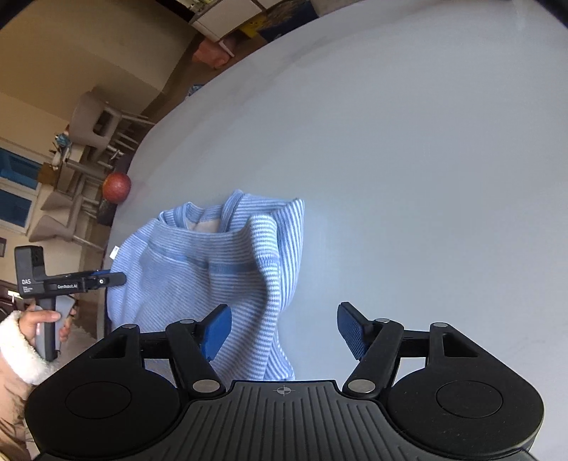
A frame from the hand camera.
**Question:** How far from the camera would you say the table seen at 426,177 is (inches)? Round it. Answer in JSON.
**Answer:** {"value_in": 7}

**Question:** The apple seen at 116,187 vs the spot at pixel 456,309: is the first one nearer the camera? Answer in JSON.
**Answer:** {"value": false}

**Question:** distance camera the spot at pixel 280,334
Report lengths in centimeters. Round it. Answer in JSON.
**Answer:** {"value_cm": 22}

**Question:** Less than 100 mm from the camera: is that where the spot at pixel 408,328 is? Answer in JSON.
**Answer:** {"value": false}

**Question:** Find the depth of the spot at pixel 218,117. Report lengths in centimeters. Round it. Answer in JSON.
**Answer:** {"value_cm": 39}

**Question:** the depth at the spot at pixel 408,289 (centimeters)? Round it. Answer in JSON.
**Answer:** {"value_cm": 17}

